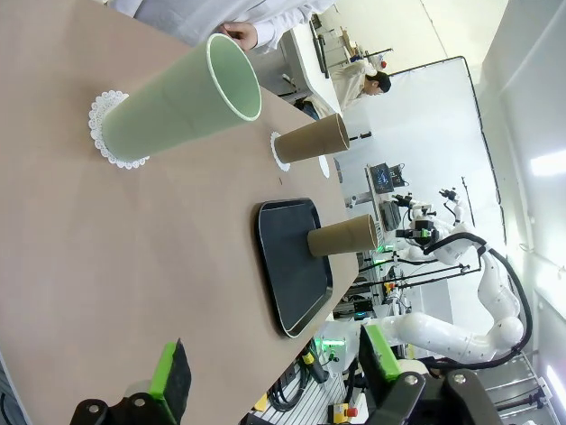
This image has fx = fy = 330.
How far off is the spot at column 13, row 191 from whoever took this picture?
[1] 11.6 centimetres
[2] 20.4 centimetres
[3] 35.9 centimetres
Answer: [2]
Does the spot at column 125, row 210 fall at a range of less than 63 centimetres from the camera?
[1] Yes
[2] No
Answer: [1]
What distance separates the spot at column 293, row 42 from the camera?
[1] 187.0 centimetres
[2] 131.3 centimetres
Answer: [2]
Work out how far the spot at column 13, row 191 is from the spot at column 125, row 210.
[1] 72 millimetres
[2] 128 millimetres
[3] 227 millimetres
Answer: [2]
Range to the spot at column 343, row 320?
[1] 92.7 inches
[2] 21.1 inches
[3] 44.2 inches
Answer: [3]
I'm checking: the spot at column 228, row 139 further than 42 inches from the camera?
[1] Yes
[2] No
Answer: [2]
